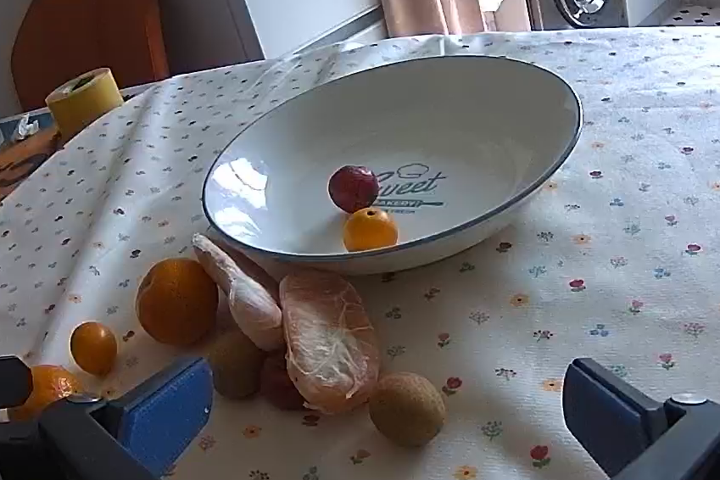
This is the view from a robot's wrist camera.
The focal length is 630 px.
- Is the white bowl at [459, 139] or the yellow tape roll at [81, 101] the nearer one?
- The white bowl
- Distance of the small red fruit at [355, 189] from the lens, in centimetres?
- About 33.3 centimetres
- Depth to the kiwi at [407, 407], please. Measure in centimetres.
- About 20.9 centimetres
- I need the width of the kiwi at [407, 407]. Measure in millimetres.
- About 27 millimetres
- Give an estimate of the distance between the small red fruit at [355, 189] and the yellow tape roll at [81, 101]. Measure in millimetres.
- About 419 millimetres
